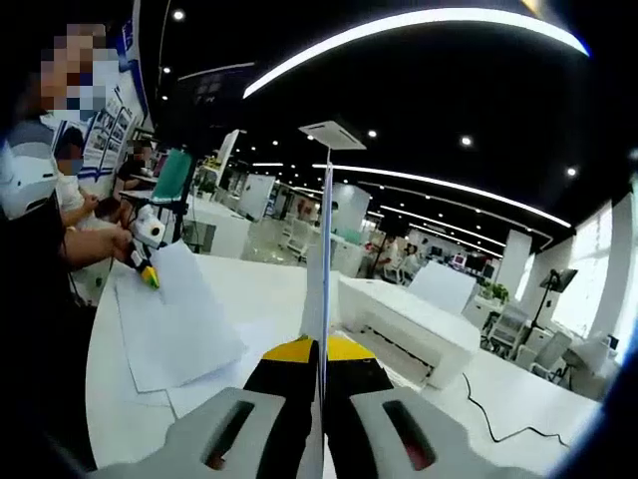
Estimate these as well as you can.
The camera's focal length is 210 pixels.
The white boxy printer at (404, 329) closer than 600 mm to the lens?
Yes.
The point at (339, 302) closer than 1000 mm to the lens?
Yes.
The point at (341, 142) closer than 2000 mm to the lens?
No.
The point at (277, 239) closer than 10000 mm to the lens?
Yes.
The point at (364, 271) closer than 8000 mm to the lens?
Yes.
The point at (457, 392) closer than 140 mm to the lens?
No.
